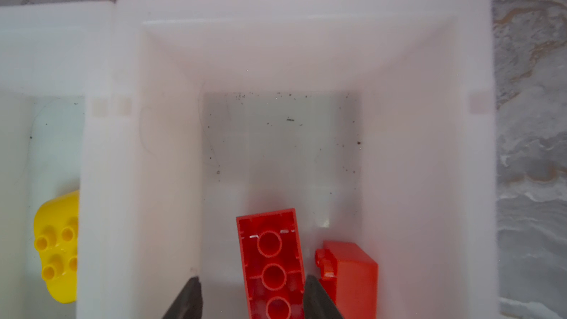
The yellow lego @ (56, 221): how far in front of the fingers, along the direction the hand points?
Approximately 0.05 metres.
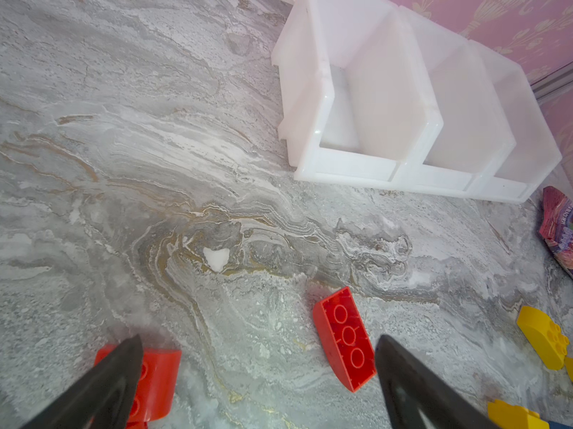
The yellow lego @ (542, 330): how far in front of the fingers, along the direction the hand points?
Approximately 0.13 metres.
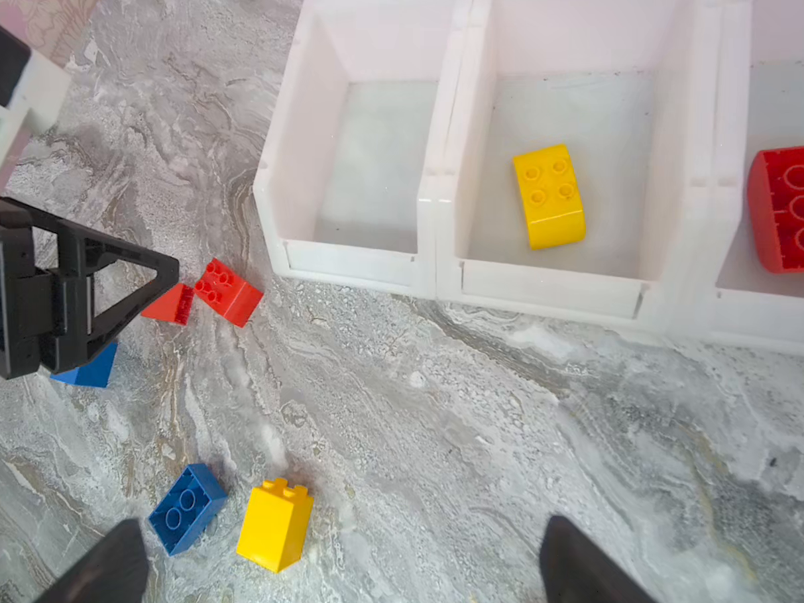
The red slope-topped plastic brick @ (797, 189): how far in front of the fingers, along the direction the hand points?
Approximately 0.16 metres.
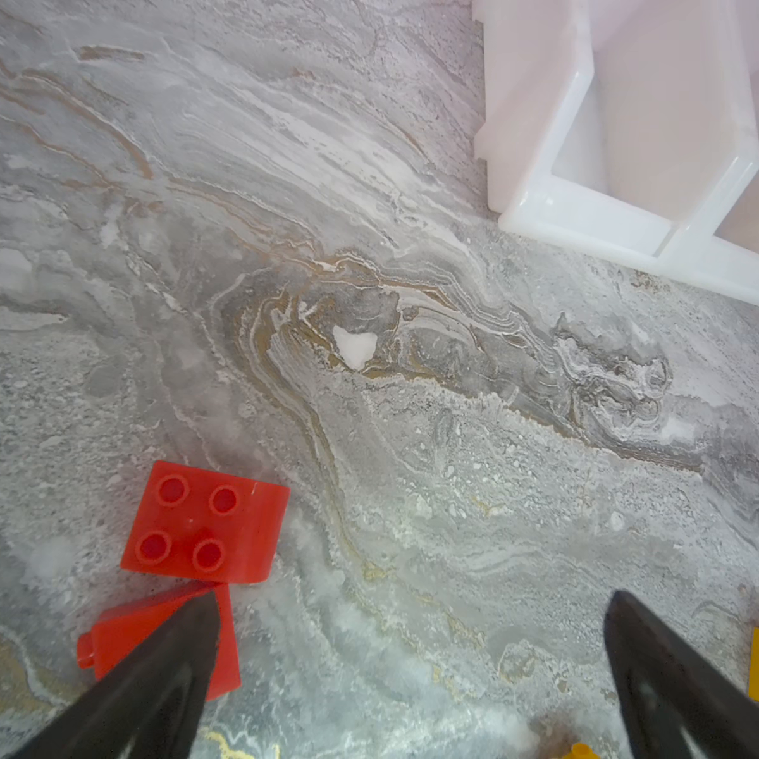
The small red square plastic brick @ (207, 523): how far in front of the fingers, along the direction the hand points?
Approximately 0.05 metres.
